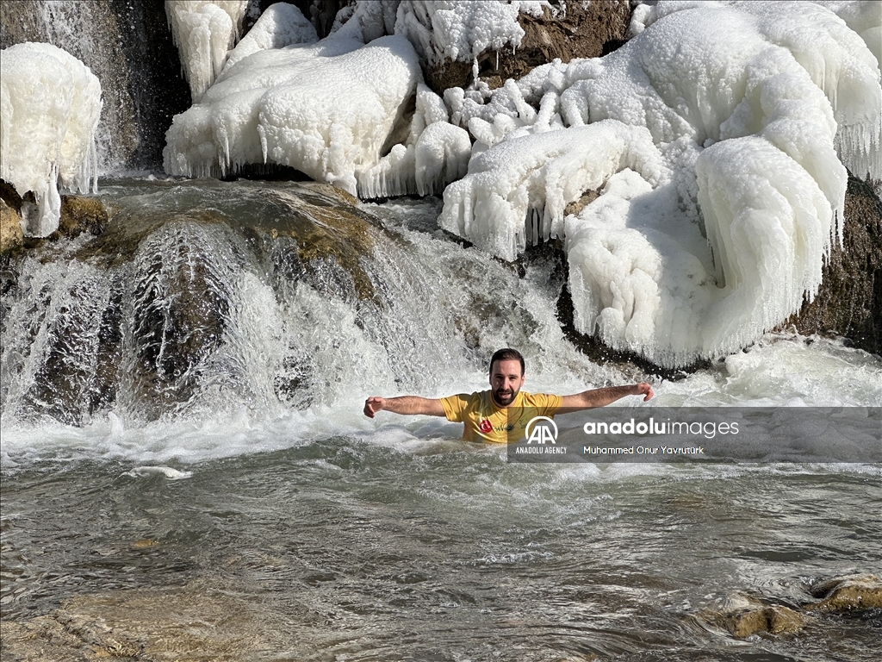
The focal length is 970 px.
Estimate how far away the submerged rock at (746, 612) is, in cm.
310.5
